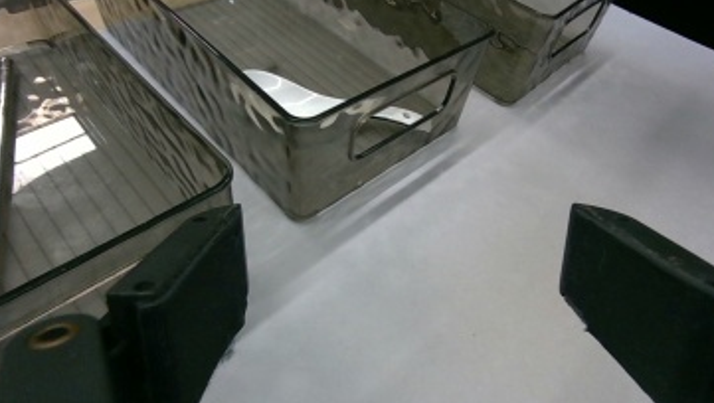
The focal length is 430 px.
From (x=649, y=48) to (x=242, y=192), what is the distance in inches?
17.15

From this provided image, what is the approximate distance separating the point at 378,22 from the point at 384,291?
21.2 centimetres

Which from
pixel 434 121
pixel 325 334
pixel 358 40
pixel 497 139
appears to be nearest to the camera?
pixel 325 334

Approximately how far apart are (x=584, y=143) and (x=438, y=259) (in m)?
0.168

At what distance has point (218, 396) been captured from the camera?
18.5 cm

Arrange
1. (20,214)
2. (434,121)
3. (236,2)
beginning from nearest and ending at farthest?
(20,214) < (434,121) < (236,2)

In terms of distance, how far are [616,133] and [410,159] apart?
0.578 feet

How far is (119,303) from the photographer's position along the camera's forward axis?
63mm

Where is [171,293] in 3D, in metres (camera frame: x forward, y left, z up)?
(0.065, 0.028, -0.014)

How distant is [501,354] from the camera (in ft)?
0.682

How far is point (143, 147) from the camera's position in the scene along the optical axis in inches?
10.21

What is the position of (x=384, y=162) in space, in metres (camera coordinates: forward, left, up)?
(0.265, -0.017, 0.024)

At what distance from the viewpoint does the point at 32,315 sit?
0.134 m

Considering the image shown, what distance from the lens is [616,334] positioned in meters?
0.079

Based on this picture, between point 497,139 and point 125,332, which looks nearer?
point 125,332

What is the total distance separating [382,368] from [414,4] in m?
0.235

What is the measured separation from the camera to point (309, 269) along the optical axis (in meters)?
0.228

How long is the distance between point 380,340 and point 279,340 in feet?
0.156

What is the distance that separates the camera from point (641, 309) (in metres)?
0.073

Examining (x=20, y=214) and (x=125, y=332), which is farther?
(x=20, y=214)

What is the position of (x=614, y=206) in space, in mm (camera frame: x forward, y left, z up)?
(279, -172, -3)

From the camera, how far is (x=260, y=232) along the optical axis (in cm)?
23.9
